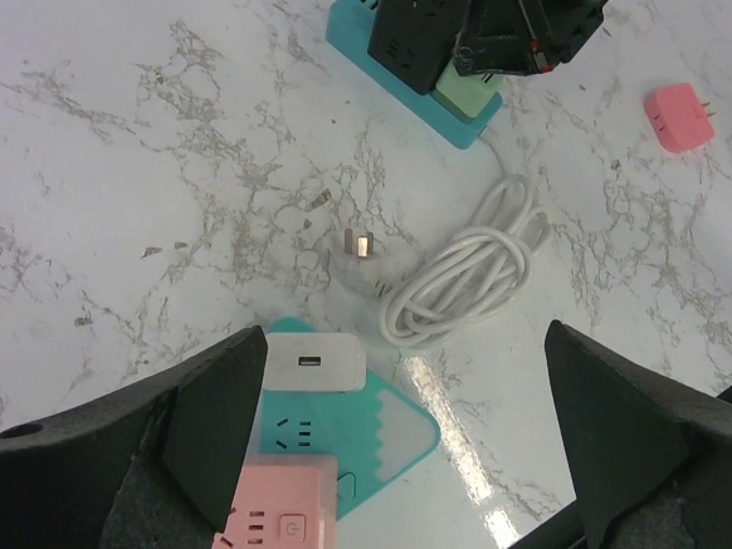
1. Which would a lidar pulse from the camera bounce back from sooner: the white charger or the teal power strip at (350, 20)?
The white charger.
2. If an editor dragged the two together until they overlapped, respecting occlusion by depth, which of the teal power strip or the white charger would stay fully visible?
The white charger.
3. Relative to the teal power strip, is a rightward gripper move in the camera view a move away from or toward it?
Away from.
